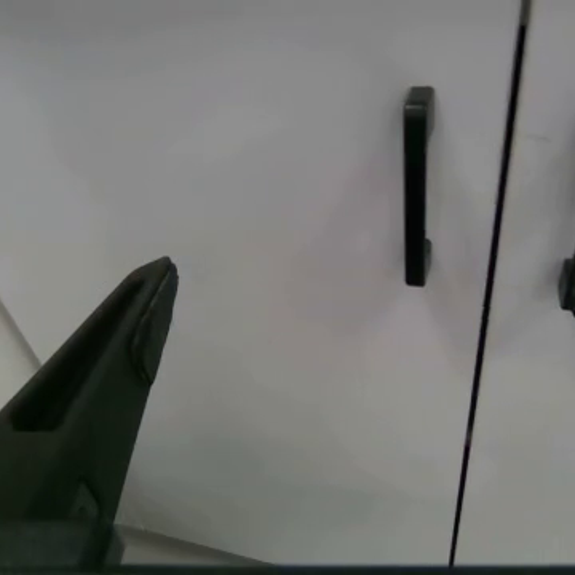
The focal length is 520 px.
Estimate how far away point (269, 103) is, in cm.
25.5
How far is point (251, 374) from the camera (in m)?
0.402
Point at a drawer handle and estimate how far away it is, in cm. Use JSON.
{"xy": [417, 114], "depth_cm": 21.8}
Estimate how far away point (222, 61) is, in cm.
24.8
